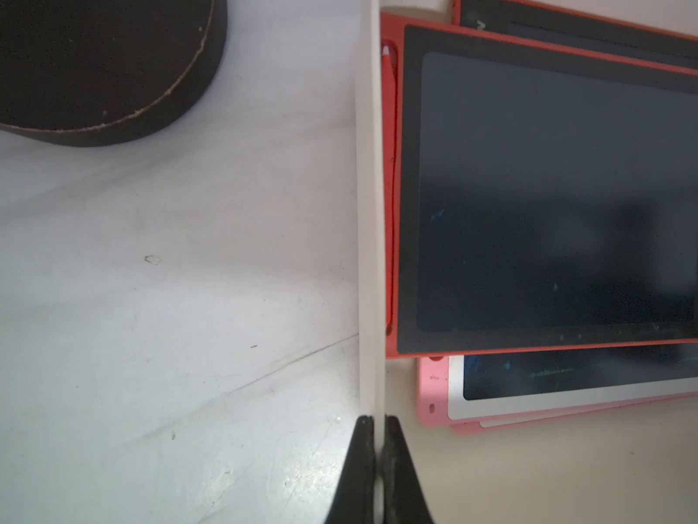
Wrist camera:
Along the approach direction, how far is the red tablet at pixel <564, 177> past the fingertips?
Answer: 8.3 centimeters
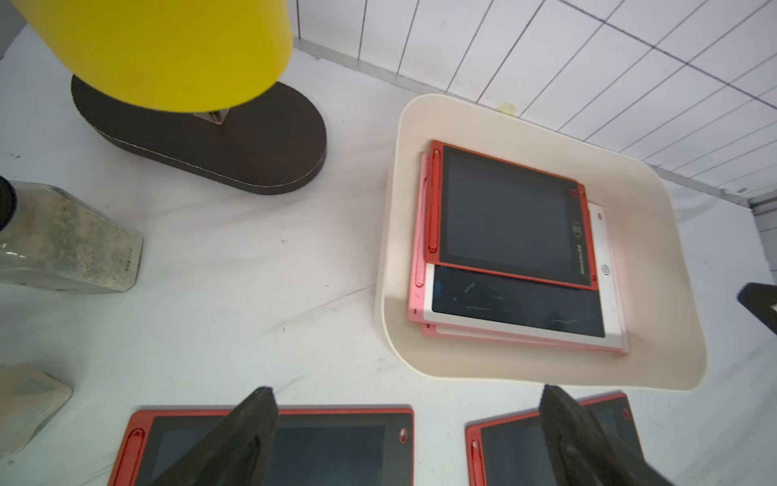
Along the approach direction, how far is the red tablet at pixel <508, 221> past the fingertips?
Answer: 24.4 centimeters
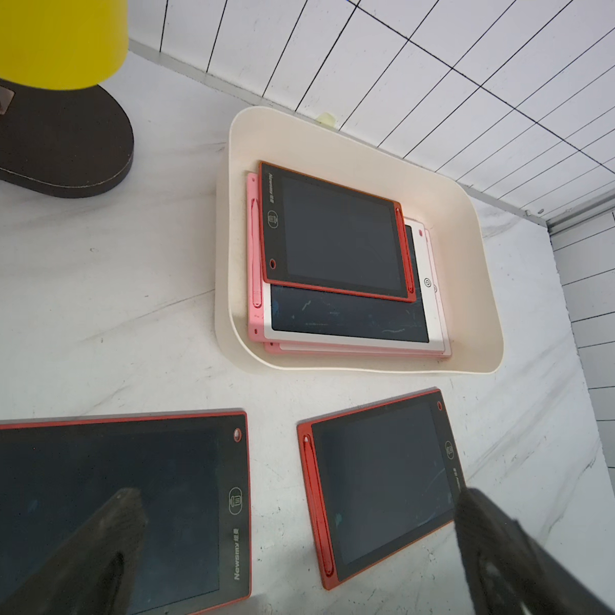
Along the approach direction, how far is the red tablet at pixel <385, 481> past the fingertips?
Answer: 19.9 centimeters
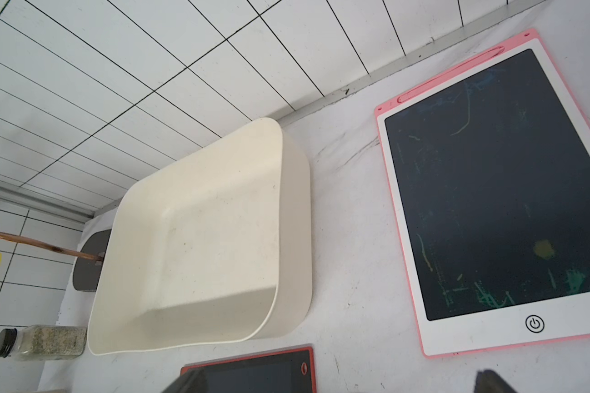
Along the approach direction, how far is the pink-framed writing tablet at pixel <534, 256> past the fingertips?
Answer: 15.7 centimeters
